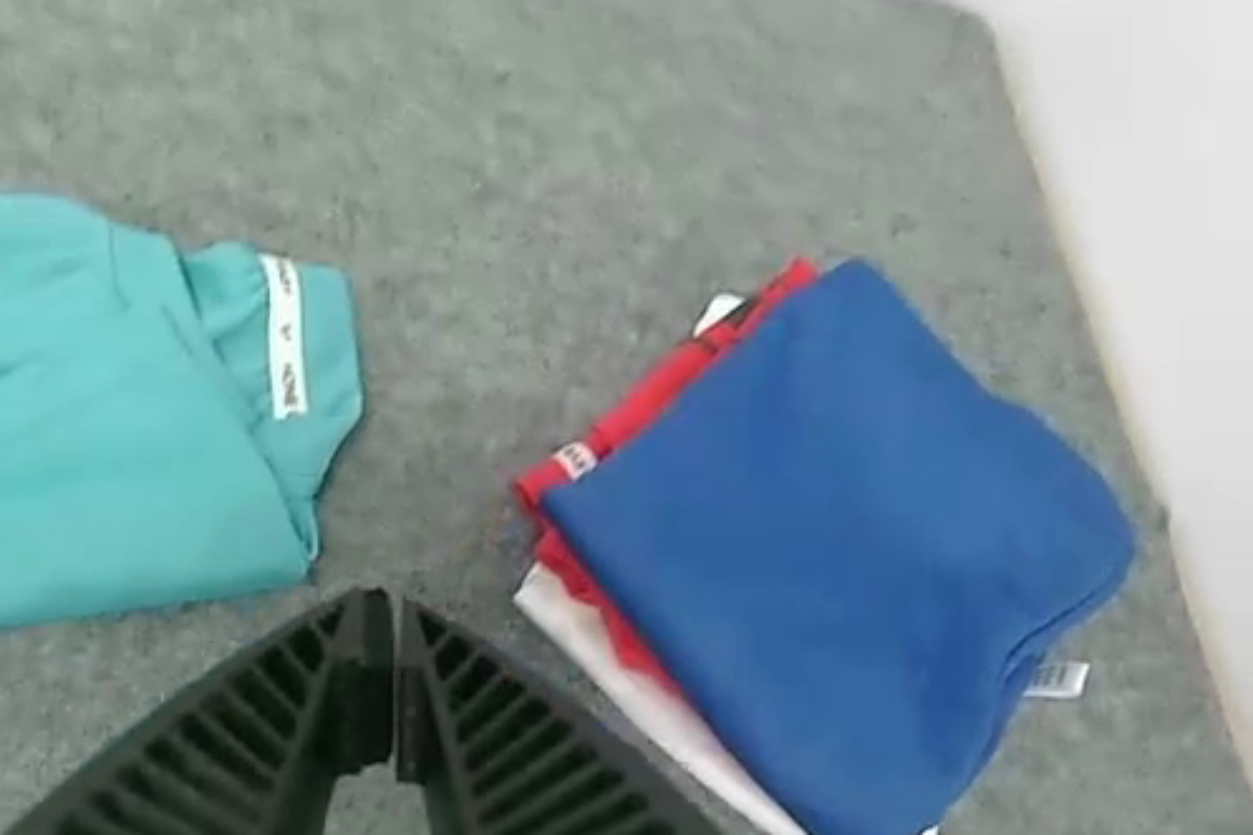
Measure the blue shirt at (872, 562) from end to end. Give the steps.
Actual size ≈ 13.6 cm
Edges: (709, 369), (1005, 720)
Size in pixels = √((1005 − 709)² + (720 − 369)²) = 459 px
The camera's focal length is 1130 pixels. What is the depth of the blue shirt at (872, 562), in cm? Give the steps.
Distance = focal length × actual size ÷ size in pixels = 1130 × 13.6 ÷ 459 = 33.5 cm
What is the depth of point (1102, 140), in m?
0.565
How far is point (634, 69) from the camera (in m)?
0.491
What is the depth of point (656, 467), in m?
0.338
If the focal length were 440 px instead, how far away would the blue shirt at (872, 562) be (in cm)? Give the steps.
Distance = focal length × actual size ÷ size in pixels = 440 × 13.6 ÷ 459 = 13.0 cm
